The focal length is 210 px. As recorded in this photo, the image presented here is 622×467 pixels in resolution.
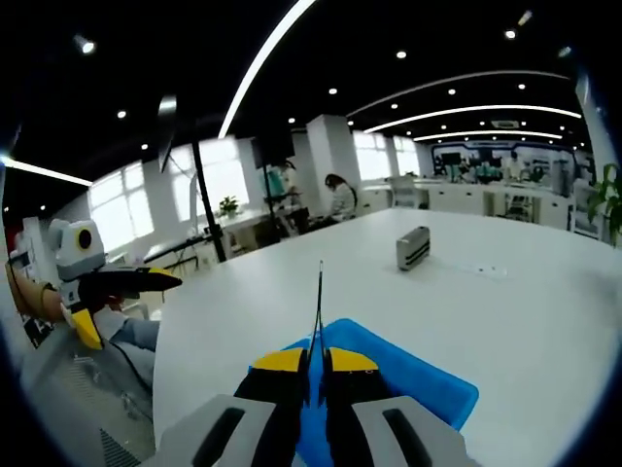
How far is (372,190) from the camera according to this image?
3.254 metres

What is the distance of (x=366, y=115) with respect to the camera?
410.6cm

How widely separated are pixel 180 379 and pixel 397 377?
0.891 feet

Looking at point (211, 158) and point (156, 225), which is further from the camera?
point (211, 158)

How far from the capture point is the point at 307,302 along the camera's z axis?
0.361m

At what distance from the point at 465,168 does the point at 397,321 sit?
5915mm

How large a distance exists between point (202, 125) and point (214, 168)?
101.8 centimetres

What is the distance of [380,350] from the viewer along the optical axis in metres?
0.170

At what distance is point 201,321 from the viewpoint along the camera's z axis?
338 mm

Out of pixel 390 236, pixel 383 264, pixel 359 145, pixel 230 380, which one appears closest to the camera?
pixel 230 380

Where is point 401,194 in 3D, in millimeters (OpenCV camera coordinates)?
(1286, -805, 2723)

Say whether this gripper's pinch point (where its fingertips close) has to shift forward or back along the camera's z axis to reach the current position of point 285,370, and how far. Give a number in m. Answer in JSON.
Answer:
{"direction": "back", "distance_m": 0.051}

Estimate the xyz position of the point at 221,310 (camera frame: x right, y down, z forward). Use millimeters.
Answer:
(-186, 124, 370)

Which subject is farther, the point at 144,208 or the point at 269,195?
the point at 144,208

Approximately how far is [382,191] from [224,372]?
3.262m

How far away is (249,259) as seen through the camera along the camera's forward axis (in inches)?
26.42

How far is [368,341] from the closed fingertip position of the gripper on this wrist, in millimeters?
81

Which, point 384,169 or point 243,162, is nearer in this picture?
point 243,162

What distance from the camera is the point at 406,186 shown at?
2626 mm

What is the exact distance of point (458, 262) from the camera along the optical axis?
0.376m

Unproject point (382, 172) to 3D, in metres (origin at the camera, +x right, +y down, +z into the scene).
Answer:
(2.027, -2.258, 5.516)

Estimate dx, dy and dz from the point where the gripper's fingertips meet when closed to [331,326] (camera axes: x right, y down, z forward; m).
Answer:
(0.016, 0.021, 0.085)

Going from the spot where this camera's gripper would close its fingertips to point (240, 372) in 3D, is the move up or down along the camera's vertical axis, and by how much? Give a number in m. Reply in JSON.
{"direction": "down", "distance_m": 0.094}

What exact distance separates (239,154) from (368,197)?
2960 millimetres

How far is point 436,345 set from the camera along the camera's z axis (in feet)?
0.647

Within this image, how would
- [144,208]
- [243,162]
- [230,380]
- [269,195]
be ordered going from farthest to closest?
[243,162] → [144,208] → [269,195] → [230,380]

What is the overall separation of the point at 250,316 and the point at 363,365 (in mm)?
303
